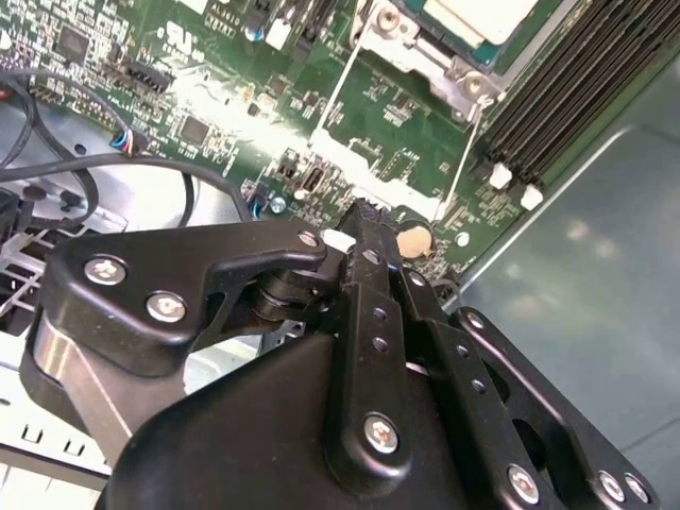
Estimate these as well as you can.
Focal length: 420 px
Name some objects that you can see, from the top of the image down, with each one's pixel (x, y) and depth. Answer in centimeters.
1. black memory slot: [612, 41], 17.5 cm
2. green motherboard: [237, 104], 19.1 cm
3. black cable: [30, 108], 18.5 cm
4. black cable: [84, 177], 19.8 cm
5. black cable: [189, 189], 21.7 cm

